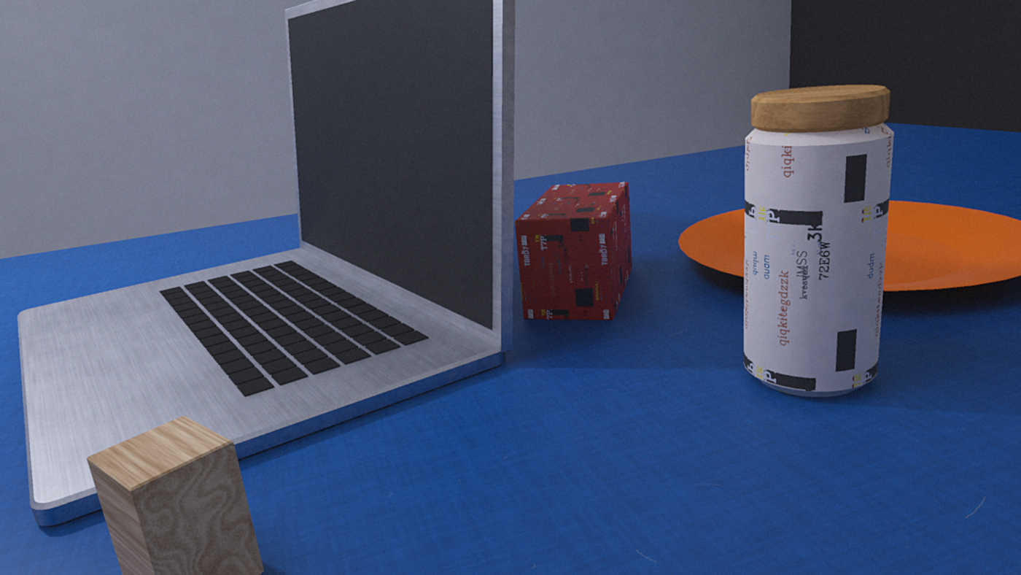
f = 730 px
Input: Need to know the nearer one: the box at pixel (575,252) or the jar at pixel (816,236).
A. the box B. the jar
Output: B
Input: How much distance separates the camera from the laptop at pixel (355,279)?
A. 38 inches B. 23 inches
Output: B
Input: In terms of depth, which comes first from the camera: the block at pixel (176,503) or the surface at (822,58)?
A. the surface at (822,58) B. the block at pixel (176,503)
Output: B
